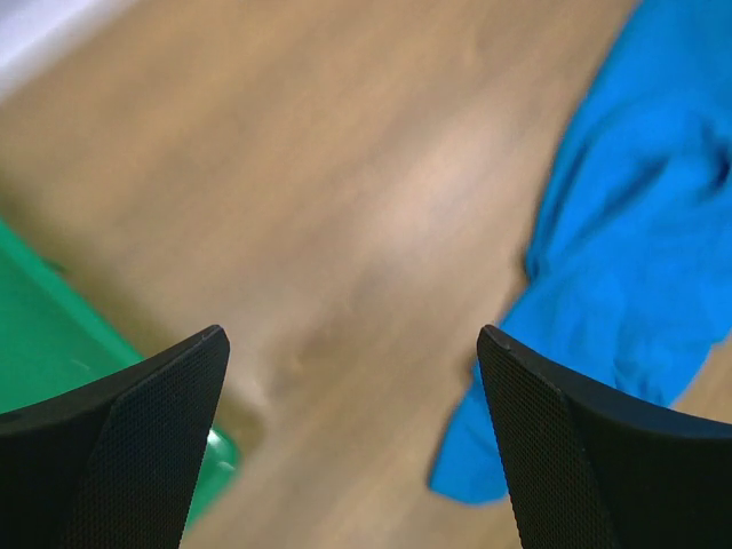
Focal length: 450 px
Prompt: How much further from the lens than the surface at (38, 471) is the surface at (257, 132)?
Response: 291 mm

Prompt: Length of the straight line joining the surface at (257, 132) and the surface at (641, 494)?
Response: 354 mm

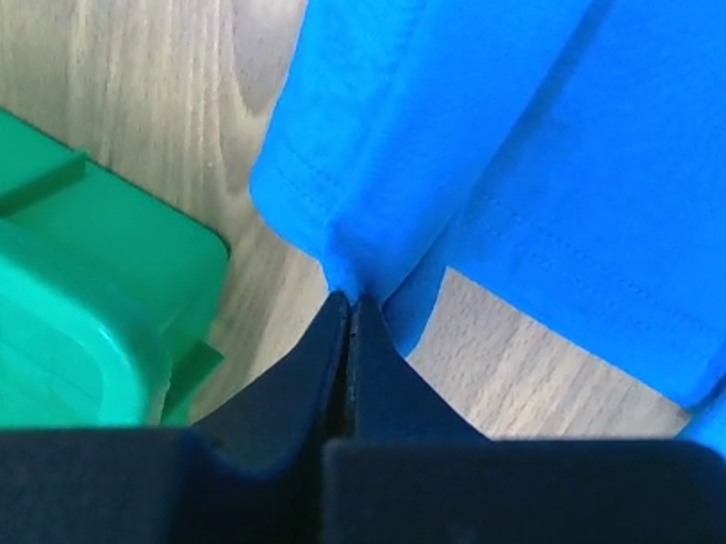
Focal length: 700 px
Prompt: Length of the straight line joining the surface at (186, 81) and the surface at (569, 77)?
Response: 104 mm

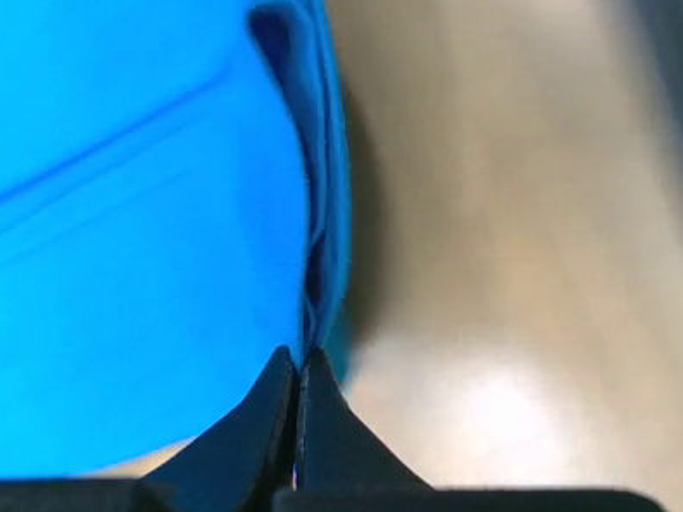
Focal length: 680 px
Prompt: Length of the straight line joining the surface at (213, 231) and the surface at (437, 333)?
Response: 86 mm

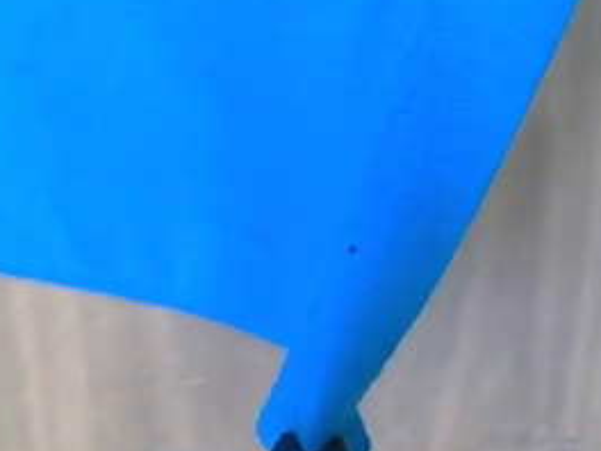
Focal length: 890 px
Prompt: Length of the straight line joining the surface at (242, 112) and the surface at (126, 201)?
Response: 36 mm

